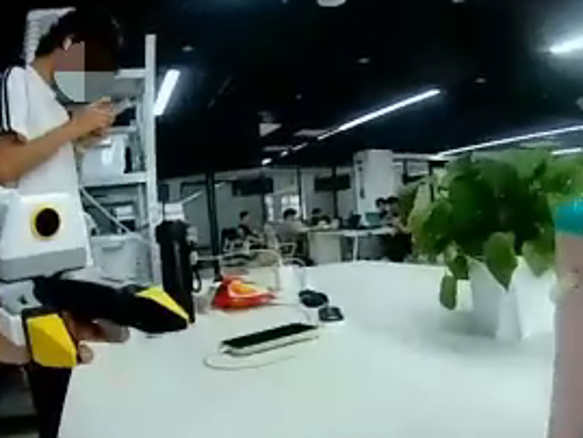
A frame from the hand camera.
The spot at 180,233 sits 96.1 centimeters from the camera.
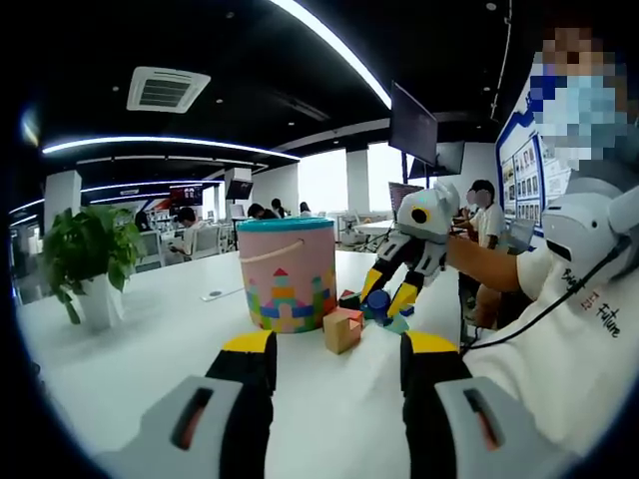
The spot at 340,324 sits 29.3 centimeters from the camera.
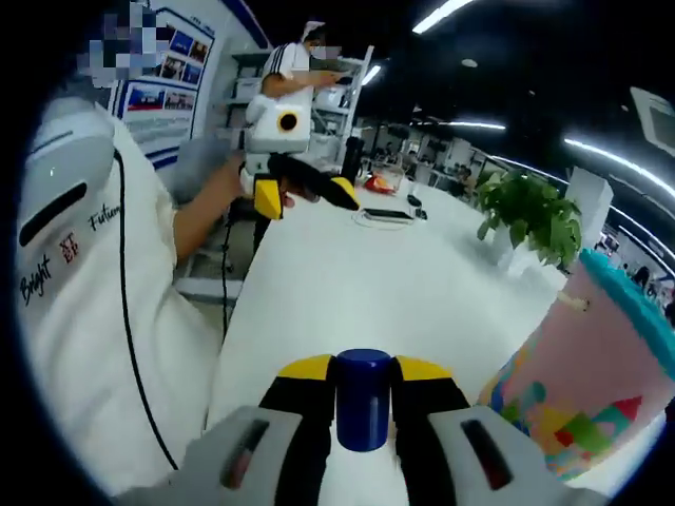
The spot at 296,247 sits 42.3 centimeters from the camera.
